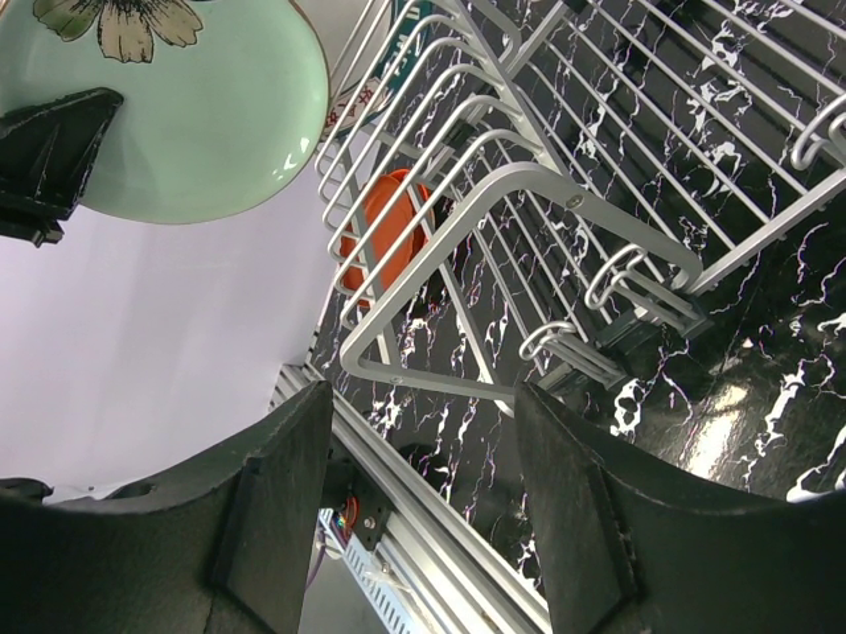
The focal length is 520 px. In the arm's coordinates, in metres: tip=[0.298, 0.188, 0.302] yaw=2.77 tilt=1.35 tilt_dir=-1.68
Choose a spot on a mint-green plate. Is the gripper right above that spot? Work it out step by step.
Mint-green plate: pixel (221, 79)
Going straight down, the gripper lands at: (776, 455)
Offset right in the picture ≈ -0.172 m
Offset up in the picture ≈ 0.236 m
Picture right, in the arm's axes = (cos(yaw), sin(yaw)) = (cos(2.77), sin(2.77)) = (-0.932, 0.363)
Picture up, in the arm's axes = (-sin(yaw), cos(yaw)) = (-0.363, -0.932)
Move = offset right × picture right + offset up × picture up = -0.172 × (-0.932, 0.363) + 0.236 × (-0.363, -0.932) = (0.075, -0.282) m
New position = tip + move = (0.298, 0.188) + (0.075, -0.282) = (0.373, -0.094) m
Length of the move = √(0.075² + (-0.282)²) = 0.292 m
Lined up (within 0.02 m)? 0.292 ≥ 0.02, so no
